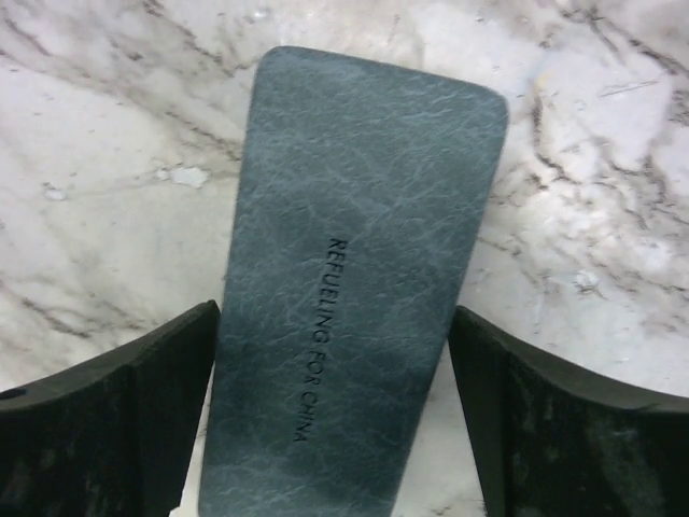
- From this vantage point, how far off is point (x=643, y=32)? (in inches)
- 4.8 inches
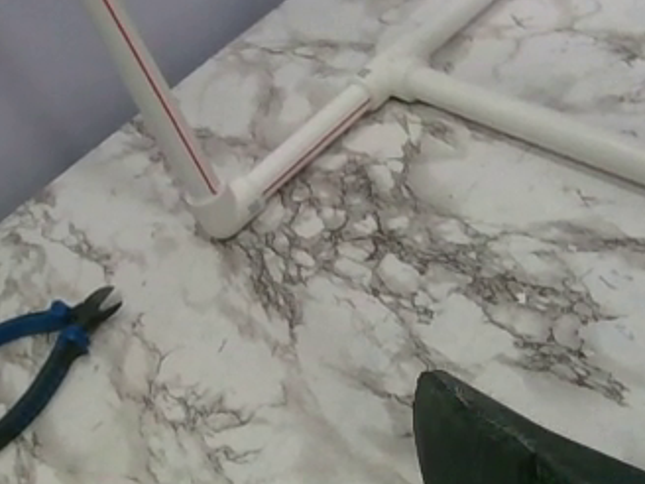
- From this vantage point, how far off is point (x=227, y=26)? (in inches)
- 34.5 inches
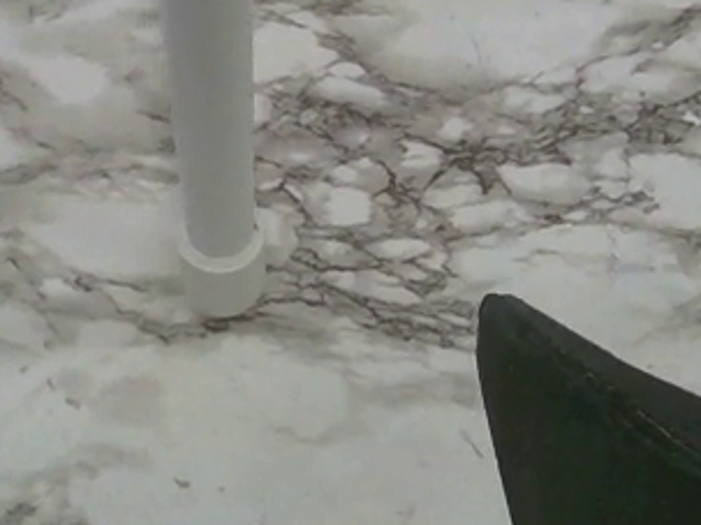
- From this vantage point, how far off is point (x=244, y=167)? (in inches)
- 11.6 inches
